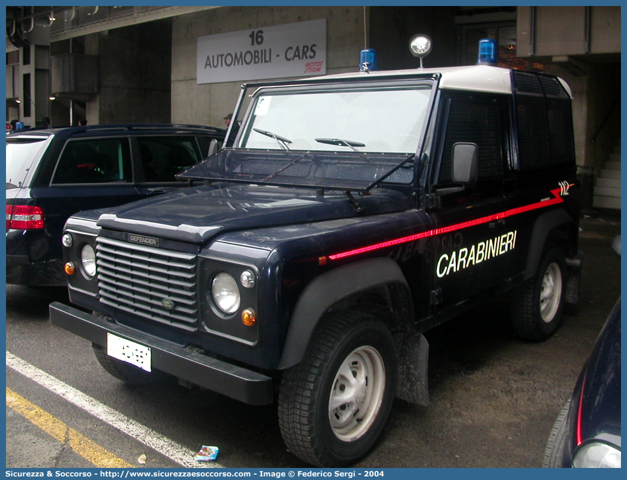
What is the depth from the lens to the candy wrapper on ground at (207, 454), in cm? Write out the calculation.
Opposite edges: (195, 454), (218, 454)
True span across the view: about 12.6 cm
Apparent span = 218 - 195 = 23 px
Focal length: about 620 px
Depth = focal length * true span / apparent span = 620 * 12.6 / 23 = 339.7 cm
